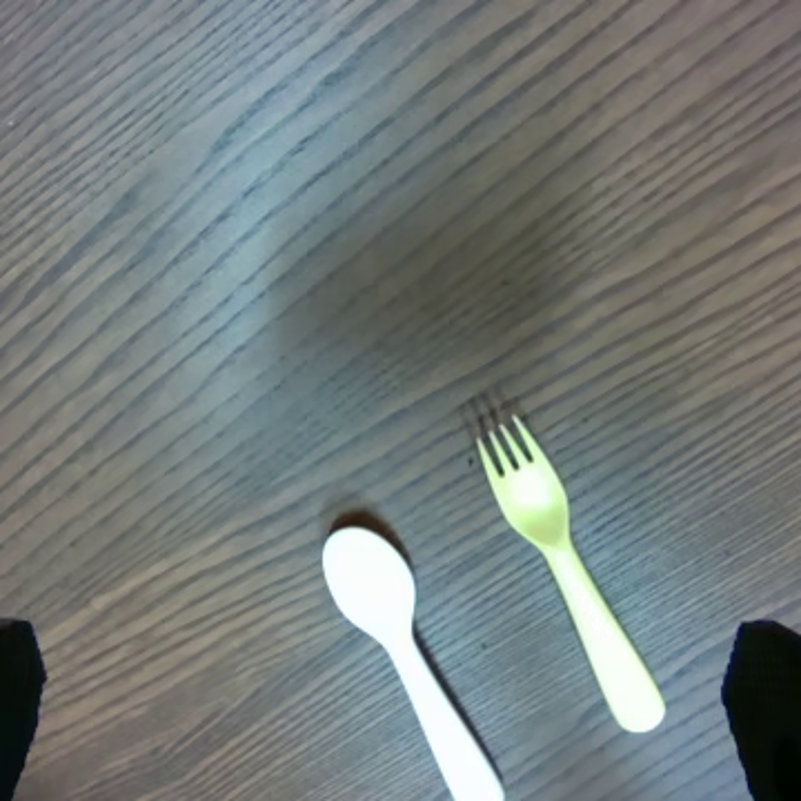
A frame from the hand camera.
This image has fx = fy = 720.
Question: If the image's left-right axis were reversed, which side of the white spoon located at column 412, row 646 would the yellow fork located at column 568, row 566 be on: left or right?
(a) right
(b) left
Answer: b

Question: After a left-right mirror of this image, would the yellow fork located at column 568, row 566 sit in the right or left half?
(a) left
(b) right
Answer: a

